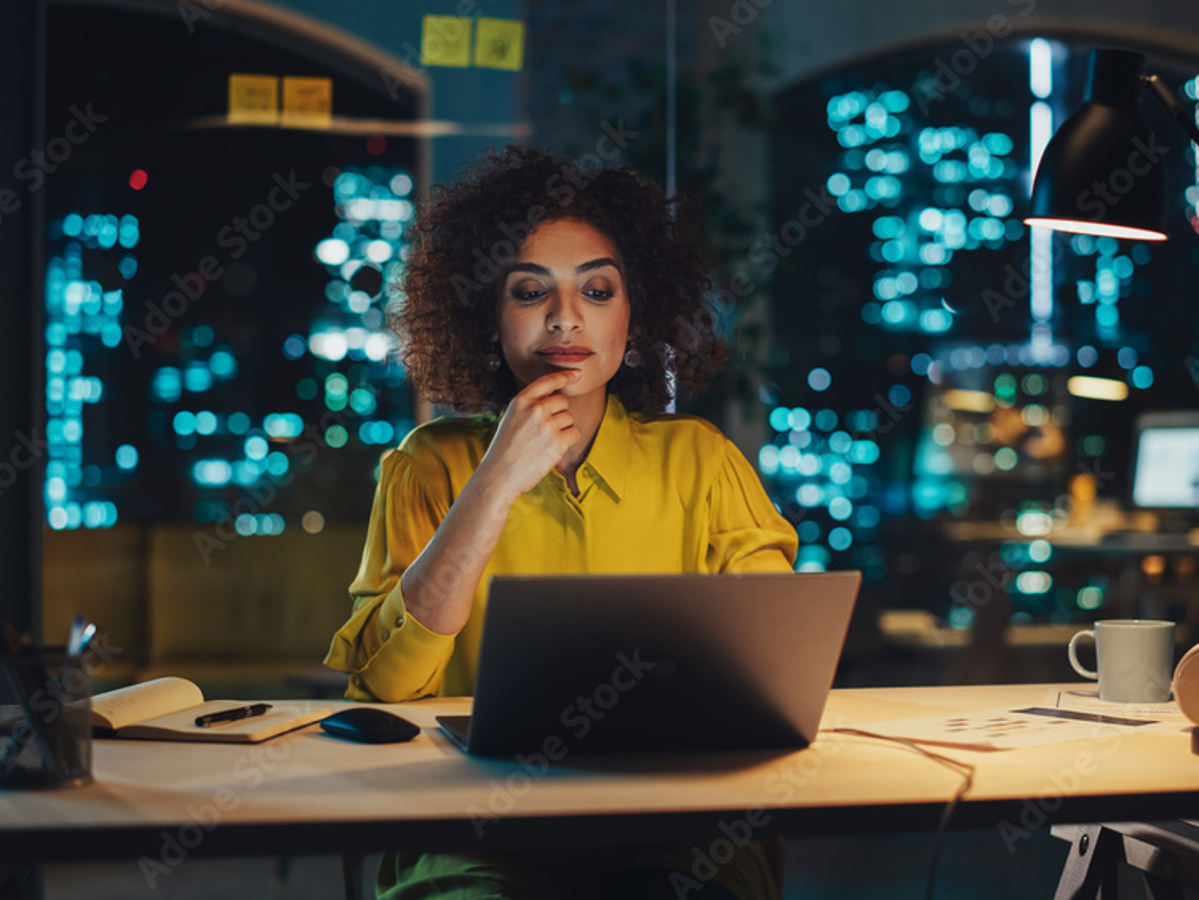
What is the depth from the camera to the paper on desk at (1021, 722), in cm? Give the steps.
Edge pixels: (895, 739), (1173, 703)
True size parallel to the image plane ≈ 30.5 cm
Size in pixels = √((1173 - 895)² + (739 - 703)²) = 280 px
Focal length ≈ 1290 px
Depth = focal length · true size / size in pixels = 1290 · 30.5 / 280 = 140.5 cm
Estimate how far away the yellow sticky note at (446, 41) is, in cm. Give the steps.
Edge pixels: (446, 15), (446, 66)
True size parallel to the image plane ≈ 14.3 cm
Size in pixels = 66 - 15 = 51 px
Depth = focal length · true size / size in pixels = 1290 · 14.3 / 51 = 361.7 cm
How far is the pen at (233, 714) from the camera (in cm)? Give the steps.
Edge pixels: (194, 723), (270, 707)
True size parallel to the image plane ≈ 8.3 cm
Size in pixels = √((270 - 194)² + (723 - 707)²) = 78 px
Depth = focal length · true size / size in pixels = 1290 · 8.3 / 78 = 137.3 cm
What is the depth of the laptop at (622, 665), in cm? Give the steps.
Edge pixels: (439, 723), (858, 573)
True size parallel to the image plane ≈ 40.0 cm
Size in pixels = √((858 - 439)² + (723 - 573)²) = 445 px
Depth = focal length · true size / size in pixels = 1290 · 40.0 / 445 = 116.0 cm
